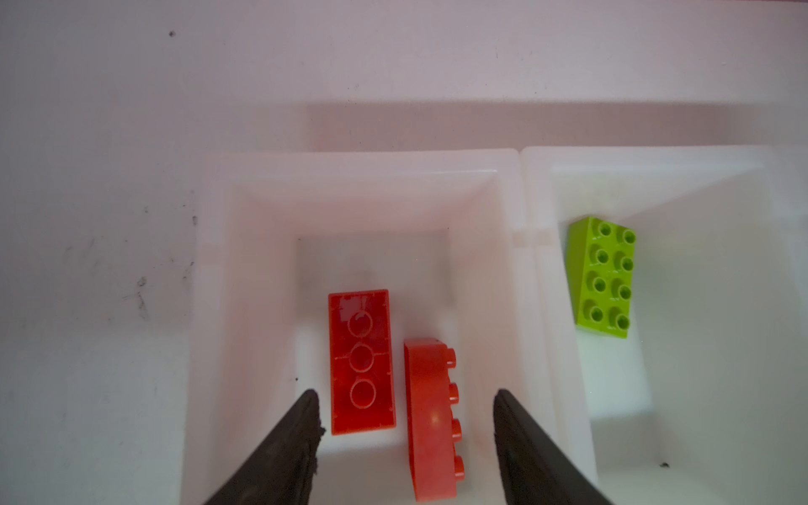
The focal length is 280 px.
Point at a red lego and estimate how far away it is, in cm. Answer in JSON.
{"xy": [363, 402], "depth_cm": 14.2}
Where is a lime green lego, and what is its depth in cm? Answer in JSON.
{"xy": [599, 240], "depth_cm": 17.3}
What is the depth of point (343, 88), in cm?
20.1
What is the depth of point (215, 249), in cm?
9.9
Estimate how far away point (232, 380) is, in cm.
9.6
